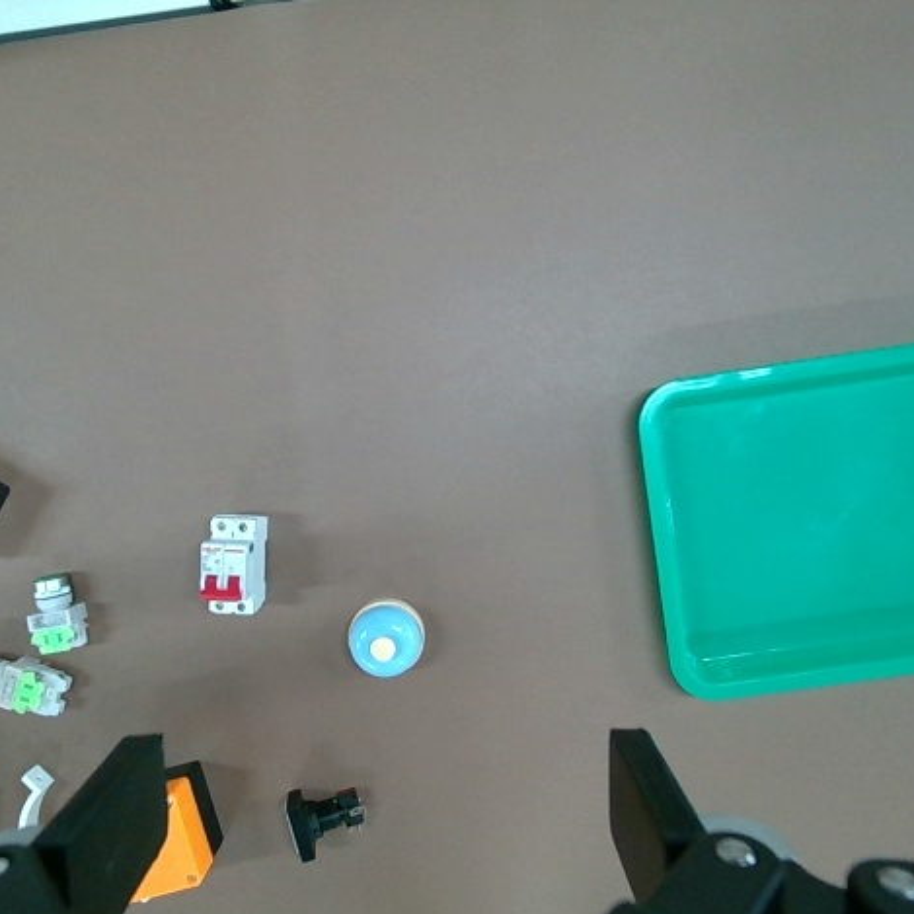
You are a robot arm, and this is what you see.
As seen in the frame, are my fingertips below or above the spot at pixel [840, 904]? In the frame, the fingertips are above the spot at pixel [840, 904].
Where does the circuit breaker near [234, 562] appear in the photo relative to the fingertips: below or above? In the photo, the circuit breaker near [234, 562] is above the fingertips.
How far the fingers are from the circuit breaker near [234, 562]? Something like 44.1 centimeters.
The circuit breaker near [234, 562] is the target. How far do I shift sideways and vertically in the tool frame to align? Shift 14.1 centimeters to the left and 5.9 centimeters down.
